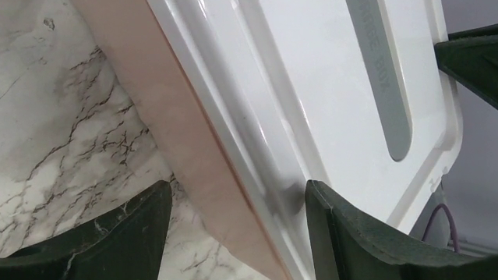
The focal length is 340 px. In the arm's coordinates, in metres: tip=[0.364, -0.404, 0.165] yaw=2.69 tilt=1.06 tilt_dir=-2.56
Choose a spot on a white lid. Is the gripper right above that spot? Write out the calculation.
White lid: at (252, 12)
Where the gripper would land: (239, 187)
Gap right in the picture ≈ -0.006 m, ignoring height (the point only appears right of the landing spot because of the viewpoint)
Gap up in the picture ≈ 0.070 m
Picture right, in the arm's axes = (cos(yaw), sin(yaw)) = (cos(2.69), sin(2.69)) = (-0.900, 0.436)
Picture up, in the arm's axes = (-sin(yaw), cos(yaw)) = (-0.436, -0.900)
Move = gap right * picture right + gap up * picture up = -0.006 * (-0.900, 0.436) + 0.070 * (-0.436, -0.900) = (-0.025, -0.066) m
New position = tip + move = (0.364, -0.404) + (-0.025, -0.066) = (0.339, -0.470) m
Distance to move = sqrt((-0.025)^2 + (-0.066)^2) = 0.071 m
Lined up (within 0.02 m)? 0.071 >= 0.02, so no
